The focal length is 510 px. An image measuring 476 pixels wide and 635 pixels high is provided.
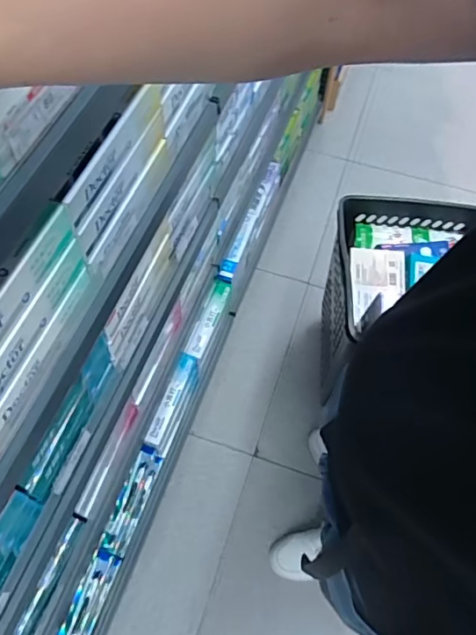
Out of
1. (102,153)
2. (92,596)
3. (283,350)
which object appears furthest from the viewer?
(283,350)

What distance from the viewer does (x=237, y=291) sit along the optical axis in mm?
1461

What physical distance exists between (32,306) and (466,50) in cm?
44.3

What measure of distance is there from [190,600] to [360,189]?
1.466 metres

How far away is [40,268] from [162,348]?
596 millimetres

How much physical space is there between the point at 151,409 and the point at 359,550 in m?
0.693

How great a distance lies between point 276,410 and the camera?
1.443 metres

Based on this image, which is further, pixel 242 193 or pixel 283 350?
pixel 283 350

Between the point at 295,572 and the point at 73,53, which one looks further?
the point at 295,572

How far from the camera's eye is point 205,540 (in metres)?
1.255

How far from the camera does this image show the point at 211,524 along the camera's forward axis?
127.0 centimetres

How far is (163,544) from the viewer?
4.024ft

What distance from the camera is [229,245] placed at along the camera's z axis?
132.8 centimetres

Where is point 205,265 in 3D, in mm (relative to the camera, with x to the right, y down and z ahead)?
(-79, -129, 1249)

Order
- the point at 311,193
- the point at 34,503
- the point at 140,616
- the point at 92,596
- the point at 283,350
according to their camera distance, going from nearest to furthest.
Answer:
the point at 34,503
the point at 92,596
the point at 140,616
the point at 283,350
the point at 311,193

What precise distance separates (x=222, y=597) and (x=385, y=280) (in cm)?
82.9

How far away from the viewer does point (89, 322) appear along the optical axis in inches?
26.63

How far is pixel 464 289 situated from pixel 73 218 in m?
0.402

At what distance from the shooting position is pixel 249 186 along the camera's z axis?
1381 mm

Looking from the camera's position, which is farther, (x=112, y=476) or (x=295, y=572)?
(x=295, y=572)

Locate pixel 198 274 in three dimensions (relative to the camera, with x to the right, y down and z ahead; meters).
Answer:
(-0.095, -0.104, 1.230)

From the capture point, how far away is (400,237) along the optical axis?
4.068ft

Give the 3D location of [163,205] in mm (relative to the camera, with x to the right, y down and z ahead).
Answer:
(-122, -183, 828)
